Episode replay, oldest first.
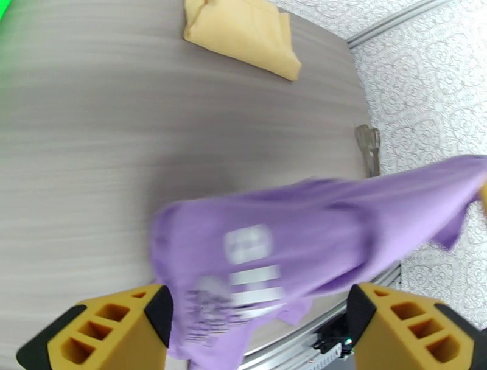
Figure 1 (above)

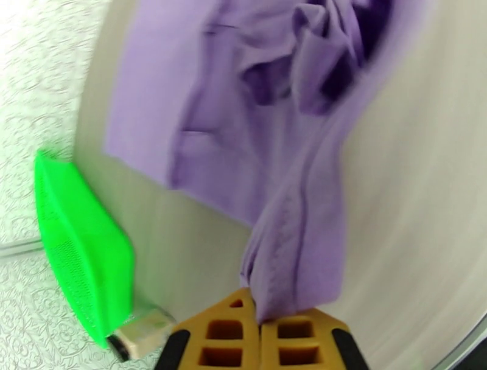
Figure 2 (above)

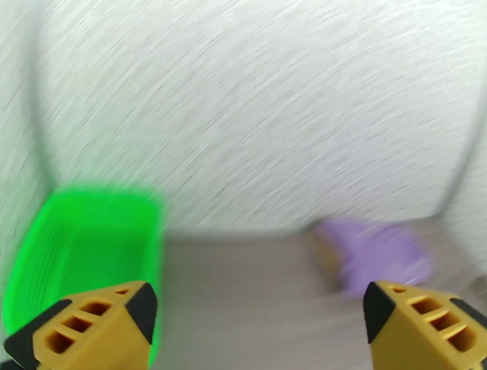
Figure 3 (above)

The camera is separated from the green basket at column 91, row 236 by 17.5 in.
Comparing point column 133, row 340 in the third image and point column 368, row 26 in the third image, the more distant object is point column 368, row 26 in the third image.
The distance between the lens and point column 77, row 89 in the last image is 13.6 in.
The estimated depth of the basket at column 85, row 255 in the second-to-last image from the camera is 10.0 in.
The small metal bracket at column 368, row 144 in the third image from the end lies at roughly 24.5 in from the camera.
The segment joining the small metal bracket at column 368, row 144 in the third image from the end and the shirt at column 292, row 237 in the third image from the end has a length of 21.6 in.
